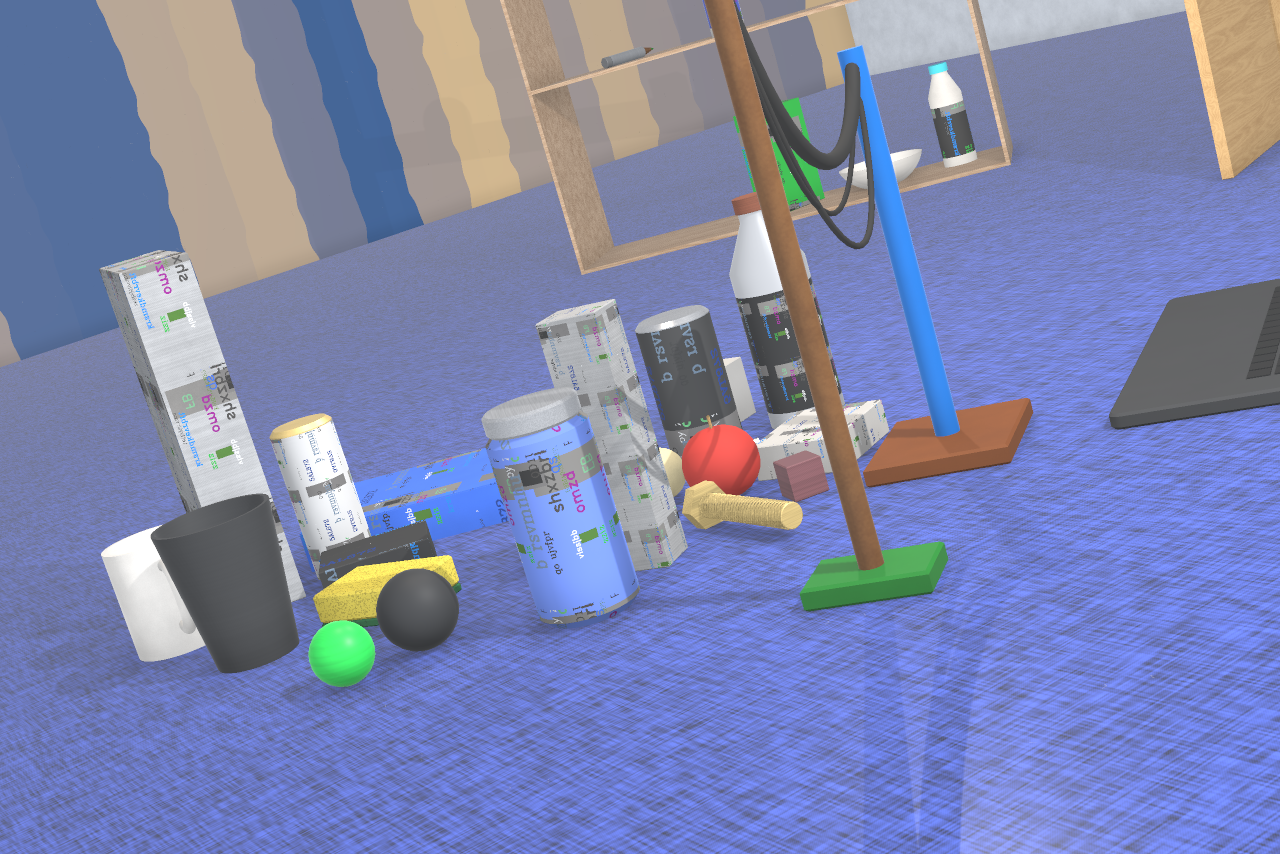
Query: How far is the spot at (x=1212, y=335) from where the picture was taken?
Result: approx. 1.38 meters
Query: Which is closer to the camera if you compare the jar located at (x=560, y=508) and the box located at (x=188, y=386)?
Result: the jar
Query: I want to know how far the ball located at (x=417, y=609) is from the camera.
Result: approx. 1.19 meters
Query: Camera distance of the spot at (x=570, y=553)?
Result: approx. 1.15 meters
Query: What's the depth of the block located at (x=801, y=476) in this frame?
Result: approx. 1.31 meters
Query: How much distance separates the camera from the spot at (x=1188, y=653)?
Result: approx. 0.87 meters
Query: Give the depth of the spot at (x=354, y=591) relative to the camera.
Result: approx. 1.31 meters
